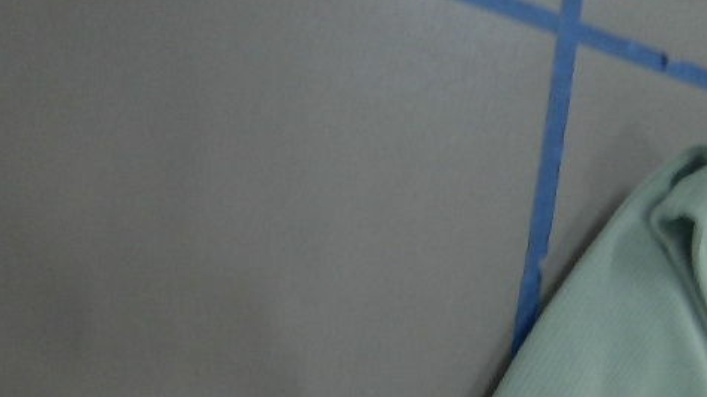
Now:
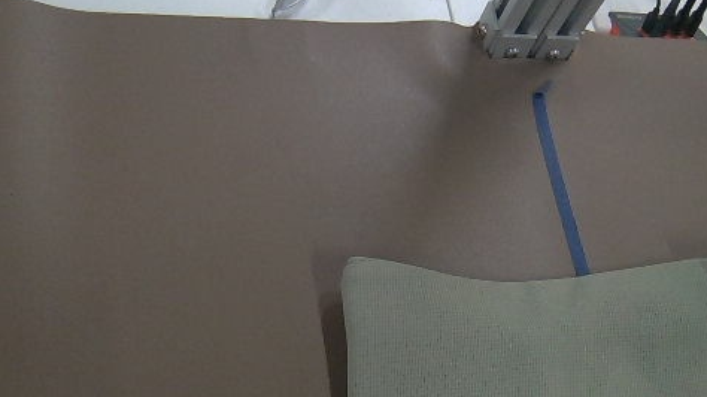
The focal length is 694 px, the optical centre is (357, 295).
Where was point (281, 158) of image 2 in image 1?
out of view
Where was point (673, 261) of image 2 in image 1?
out of view
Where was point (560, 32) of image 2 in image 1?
out of view
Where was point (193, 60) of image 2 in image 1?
out of view
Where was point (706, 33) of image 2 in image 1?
out of view
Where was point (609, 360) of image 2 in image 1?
out of view
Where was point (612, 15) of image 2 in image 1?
out of view
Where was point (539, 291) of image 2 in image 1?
out of view
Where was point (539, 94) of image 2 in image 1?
out of view
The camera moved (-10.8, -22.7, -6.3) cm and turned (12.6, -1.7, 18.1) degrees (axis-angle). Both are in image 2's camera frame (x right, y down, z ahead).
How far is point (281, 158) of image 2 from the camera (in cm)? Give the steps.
Same point in image 1: out of view, so can't triangulate
Depth by eye ≈ 42.7 cm
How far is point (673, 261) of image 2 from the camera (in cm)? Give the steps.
Same point in image 1: out of view, so can't triangulate
Depth by eye ≈ 46.1 cm
